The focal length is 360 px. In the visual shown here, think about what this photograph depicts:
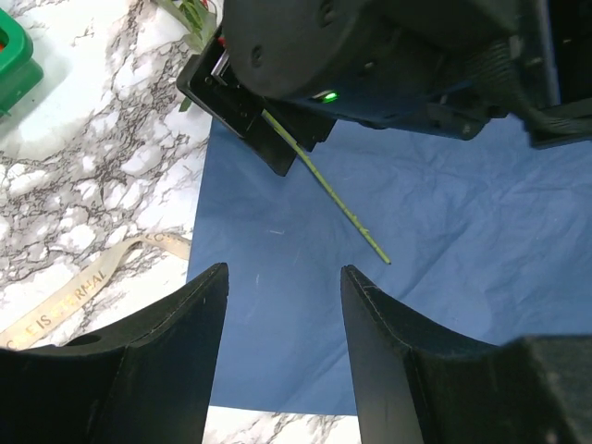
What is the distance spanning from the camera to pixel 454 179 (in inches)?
15.74

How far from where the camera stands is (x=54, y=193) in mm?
332

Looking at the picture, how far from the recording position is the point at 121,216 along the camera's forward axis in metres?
0.342

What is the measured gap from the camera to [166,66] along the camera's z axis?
350mm

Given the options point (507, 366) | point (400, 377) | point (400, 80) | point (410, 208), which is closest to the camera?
point (507, 366)

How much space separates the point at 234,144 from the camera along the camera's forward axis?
1.179ft

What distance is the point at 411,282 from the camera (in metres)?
0.390

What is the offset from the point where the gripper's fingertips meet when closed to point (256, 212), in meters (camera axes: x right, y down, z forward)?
(-0.035, -0.033, 0.214)

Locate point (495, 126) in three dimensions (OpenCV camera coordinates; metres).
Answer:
(0.225, -0.114, 0.409)

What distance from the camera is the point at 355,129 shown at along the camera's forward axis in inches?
15.05

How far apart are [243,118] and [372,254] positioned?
220 mm

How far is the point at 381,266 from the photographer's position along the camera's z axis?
38.6 cm

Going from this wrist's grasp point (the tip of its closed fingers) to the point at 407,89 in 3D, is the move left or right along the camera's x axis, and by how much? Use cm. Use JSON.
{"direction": "right", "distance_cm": 4.2}

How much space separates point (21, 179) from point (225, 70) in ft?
0.843

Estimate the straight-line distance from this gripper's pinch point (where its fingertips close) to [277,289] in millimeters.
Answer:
223

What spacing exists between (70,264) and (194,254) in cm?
11.3

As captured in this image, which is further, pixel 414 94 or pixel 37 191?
pixel 37 191

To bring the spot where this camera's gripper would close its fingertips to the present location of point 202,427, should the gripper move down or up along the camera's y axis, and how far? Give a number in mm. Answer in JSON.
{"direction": "down", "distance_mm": 43}

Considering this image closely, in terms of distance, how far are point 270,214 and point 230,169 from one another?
2.32 inches

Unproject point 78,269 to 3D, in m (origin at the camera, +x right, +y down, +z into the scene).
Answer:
(-0.206, 0.040, 0.335)

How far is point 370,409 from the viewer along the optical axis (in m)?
0.090

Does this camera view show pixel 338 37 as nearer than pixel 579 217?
Yes

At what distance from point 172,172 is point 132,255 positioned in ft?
0.289

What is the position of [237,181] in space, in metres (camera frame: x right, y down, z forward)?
(-0.061, -0.044, 0.360)

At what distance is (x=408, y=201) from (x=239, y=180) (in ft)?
0.595

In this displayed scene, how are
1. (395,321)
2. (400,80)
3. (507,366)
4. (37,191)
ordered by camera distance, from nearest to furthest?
1. (507,366)
2. (395,321)
3. (400,80)
4. (37,191)
